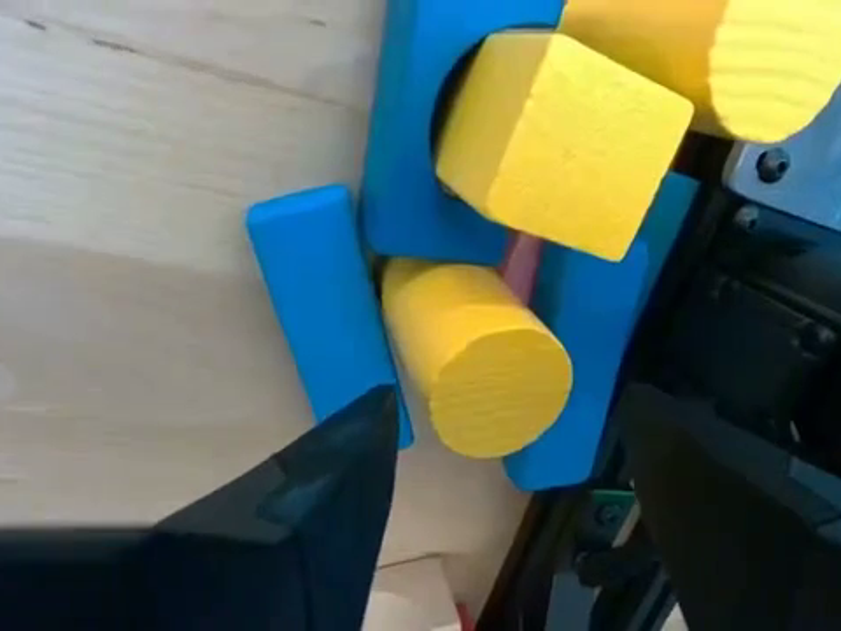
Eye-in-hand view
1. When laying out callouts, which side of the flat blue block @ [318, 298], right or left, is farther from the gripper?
left
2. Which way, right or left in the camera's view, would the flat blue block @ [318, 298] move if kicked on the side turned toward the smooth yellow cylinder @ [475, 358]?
left
